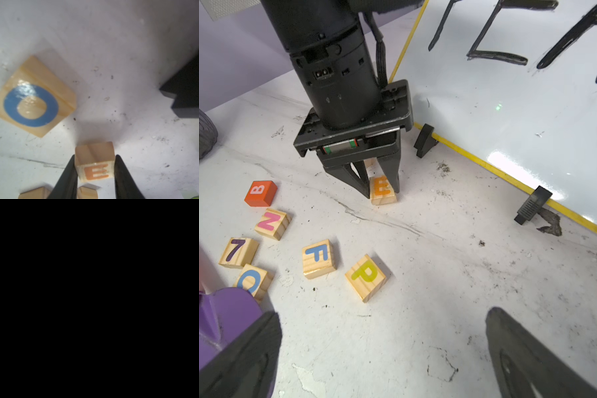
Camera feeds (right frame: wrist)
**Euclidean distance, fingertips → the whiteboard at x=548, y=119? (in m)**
~0.233 meters

